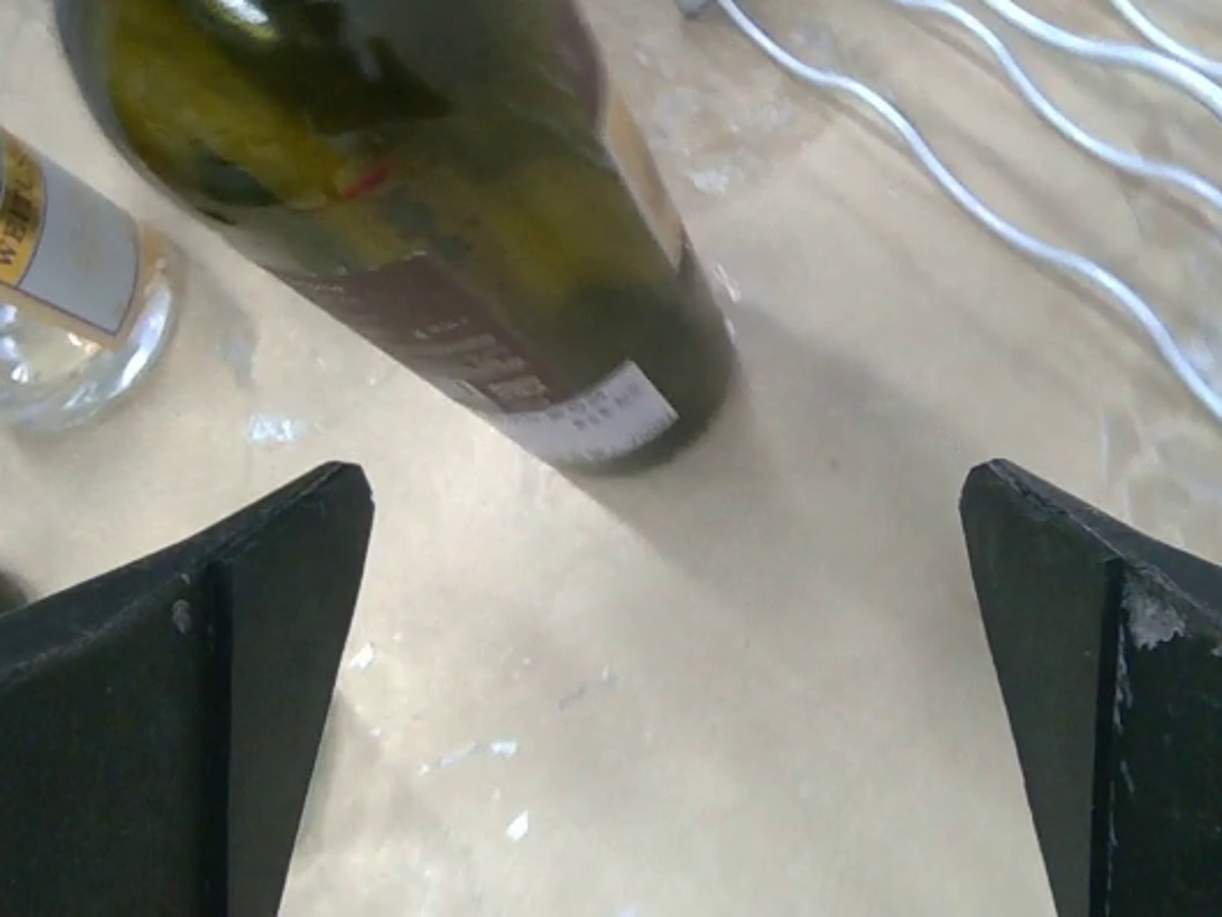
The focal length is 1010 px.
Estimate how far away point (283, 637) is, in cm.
11.6
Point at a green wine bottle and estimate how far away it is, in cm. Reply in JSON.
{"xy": [334, 47], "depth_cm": 13.5}
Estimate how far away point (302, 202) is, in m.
0.15
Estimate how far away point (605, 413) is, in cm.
24.8
